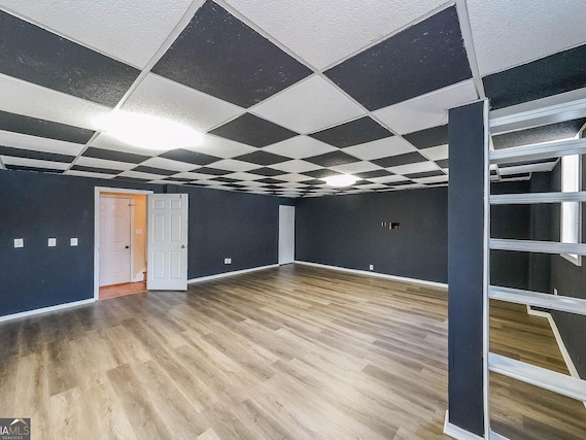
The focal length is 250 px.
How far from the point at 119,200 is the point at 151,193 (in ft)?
4.04

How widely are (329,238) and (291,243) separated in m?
1.47

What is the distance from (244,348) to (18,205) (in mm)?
4163

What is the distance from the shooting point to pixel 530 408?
1.95 meters

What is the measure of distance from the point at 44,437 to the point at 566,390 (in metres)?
3.14

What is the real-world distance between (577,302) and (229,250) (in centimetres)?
610

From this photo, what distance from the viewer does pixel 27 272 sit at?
3.87m

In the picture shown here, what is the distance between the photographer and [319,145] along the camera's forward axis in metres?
2.53

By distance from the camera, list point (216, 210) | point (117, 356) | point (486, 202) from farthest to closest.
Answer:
1. point (216, 210)
2. point (117, 356)
3. point (486, 202)

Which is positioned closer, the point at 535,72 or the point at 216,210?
the point at 535,72

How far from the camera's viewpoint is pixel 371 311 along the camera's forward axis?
404 cm

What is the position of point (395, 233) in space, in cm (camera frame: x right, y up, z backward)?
(260, -34, -621)

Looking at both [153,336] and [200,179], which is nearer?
[153,336]

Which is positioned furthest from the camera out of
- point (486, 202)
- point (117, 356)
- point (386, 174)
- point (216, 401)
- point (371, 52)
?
point (386, 174)

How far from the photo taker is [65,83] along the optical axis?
1.44 metres

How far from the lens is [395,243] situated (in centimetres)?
620

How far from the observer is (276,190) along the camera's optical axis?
6.19m

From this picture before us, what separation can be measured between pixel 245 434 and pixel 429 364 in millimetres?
1958

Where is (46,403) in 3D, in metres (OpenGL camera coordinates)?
(-1.96, -1.46, -1.98)

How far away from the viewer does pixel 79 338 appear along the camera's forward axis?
3.07m

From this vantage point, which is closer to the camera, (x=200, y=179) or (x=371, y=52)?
(x=371, y=52)

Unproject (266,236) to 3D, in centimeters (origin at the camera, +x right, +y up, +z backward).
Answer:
(-80, -50, -744)

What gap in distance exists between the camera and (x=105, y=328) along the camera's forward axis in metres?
3.37
